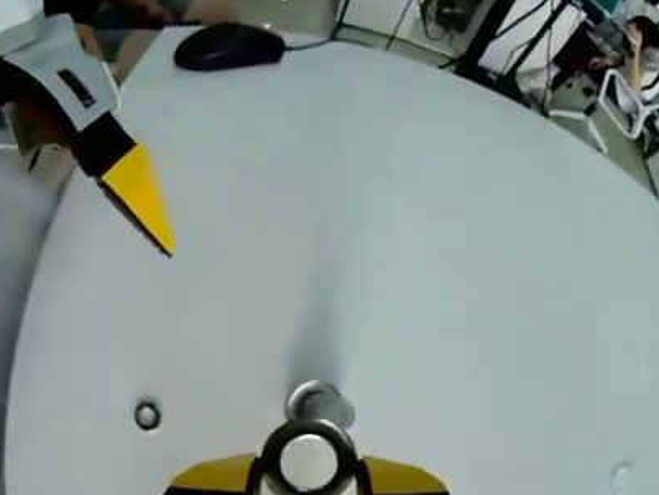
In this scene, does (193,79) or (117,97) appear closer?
(117,97)

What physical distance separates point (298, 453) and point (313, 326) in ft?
0.267

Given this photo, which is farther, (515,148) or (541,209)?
(515,148)

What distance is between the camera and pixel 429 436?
0.204 m

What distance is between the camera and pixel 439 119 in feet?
1.082

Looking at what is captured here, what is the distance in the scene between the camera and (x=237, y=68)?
306 millimetres

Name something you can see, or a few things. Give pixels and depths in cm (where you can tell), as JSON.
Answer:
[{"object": "large washer", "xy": [306, 462], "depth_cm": 18.3}, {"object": "large bolt", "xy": [319, 402]}]

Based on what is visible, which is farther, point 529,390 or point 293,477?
point 529,390

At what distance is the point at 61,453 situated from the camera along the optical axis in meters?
0.148

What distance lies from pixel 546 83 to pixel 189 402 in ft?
6.226

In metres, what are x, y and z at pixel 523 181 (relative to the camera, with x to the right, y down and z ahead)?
(0.203, -0.076, 0.323)

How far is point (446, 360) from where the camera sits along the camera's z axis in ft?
0.750

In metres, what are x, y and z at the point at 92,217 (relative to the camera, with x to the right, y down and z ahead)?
(-0.176, -0.030, 0.220)

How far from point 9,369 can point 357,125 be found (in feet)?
1.161

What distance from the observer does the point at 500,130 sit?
34.9 cm

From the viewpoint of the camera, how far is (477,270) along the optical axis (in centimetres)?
26.4

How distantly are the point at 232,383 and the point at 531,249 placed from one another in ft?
0.917

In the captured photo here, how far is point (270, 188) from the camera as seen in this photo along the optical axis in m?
0.255
